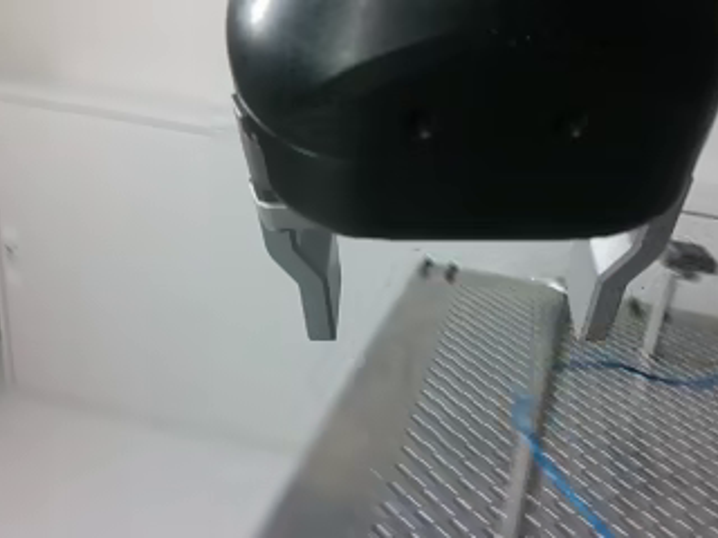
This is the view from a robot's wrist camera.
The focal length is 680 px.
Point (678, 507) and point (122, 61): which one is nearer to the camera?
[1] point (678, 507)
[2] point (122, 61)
1
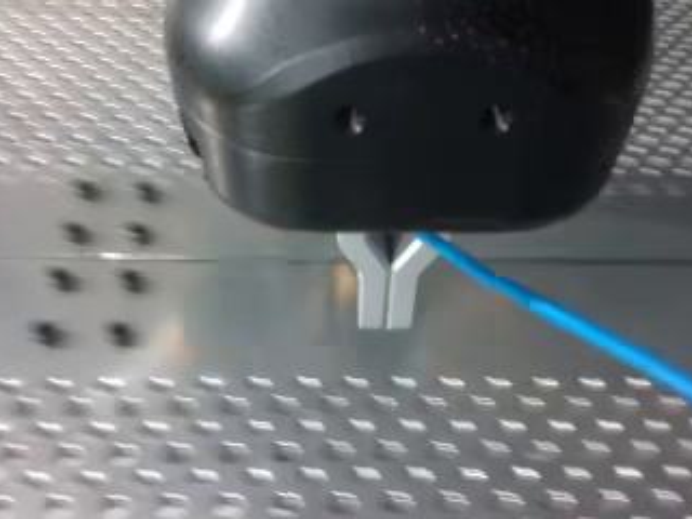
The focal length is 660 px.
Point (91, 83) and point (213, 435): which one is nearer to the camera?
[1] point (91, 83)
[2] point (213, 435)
2
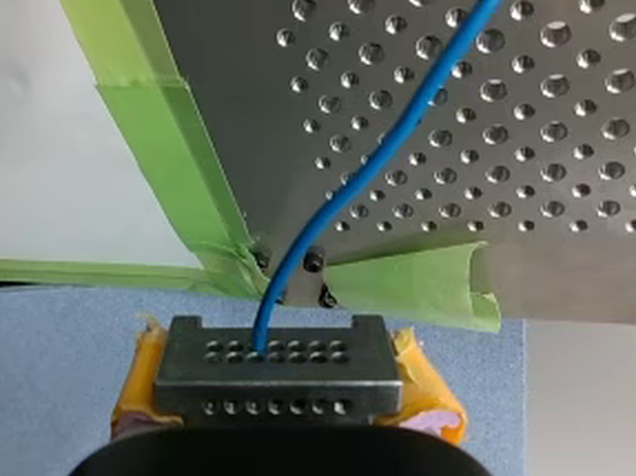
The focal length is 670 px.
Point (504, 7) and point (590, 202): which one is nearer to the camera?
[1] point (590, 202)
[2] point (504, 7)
2
